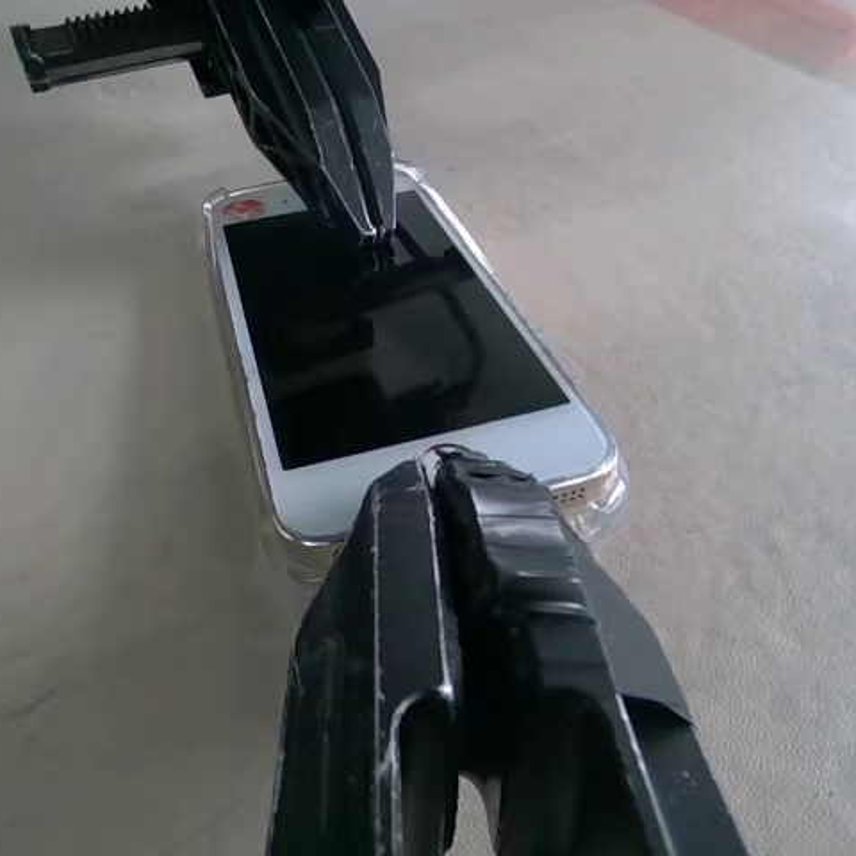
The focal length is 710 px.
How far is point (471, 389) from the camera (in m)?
0.129
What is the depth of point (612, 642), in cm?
6.1
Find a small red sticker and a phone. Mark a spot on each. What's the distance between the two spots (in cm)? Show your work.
Small red sticker: at (243, 209), depth ≈ 17.5 cm
Phone: at (434, 366), depth ≈ 13.4 cm
Offset in the image plane ≈ 6.1 cm
Depth offset = 17.5 - 13.4 = 4.1 cm
Distance = √(offset in the image plane² + depth offset²) = √(6.1² + 4.1²) = 7.3 cm
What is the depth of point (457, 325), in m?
0.141
